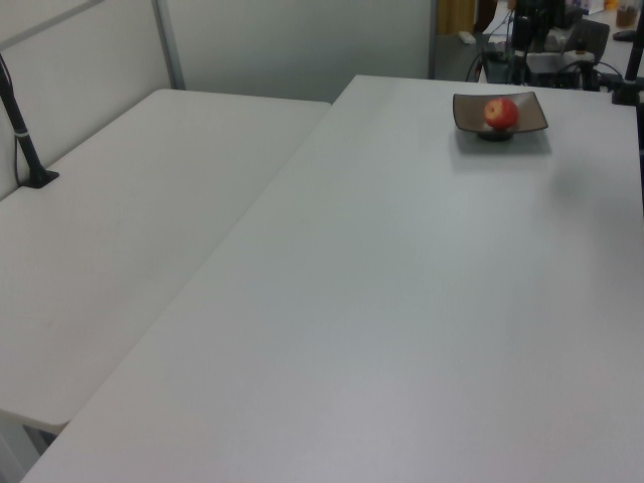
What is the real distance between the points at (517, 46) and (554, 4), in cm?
9.9
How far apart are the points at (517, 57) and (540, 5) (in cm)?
10.3
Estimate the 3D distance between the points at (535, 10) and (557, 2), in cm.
4.4
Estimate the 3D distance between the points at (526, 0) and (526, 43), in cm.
7.9
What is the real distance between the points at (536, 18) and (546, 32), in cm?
8.7
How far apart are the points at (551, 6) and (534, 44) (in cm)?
12.7
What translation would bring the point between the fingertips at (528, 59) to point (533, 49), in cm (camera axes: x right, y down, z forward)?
2.0, -2.9, 2.7
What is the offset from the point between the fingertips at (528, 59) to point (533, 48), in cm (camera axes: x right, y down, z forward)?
1.9, -3.1, 2.6
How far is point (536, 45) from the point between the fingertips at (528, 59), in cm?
4.6
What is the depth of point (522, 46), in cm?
118.1
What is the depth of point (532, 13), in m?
1.172
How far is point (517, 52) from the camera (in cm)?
121.1
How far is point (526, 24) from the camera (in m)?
1.159
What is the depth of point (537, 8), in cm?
116.3
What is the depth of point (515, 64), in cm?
122.8
